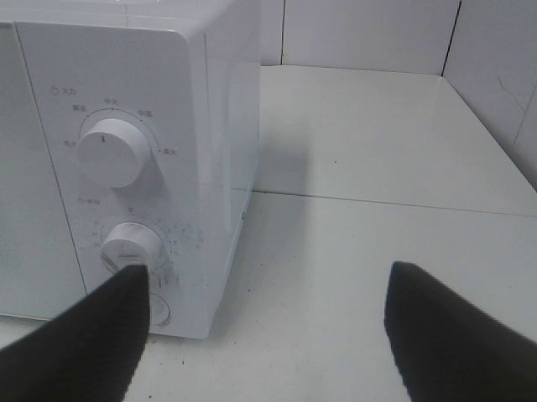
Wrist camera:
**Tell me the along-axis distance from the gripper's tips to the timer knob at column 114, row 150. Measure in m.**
0.131 metres

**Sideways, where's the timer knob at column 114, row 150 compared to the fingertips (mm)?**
85 millimetres to the left

